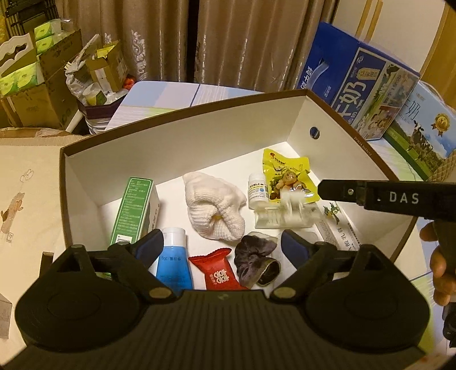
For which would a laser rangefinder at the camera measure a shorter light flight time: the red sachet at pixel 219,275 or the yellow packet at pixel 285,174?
The red sachet
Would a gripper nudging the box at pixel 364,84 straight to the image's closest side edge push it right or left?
Right
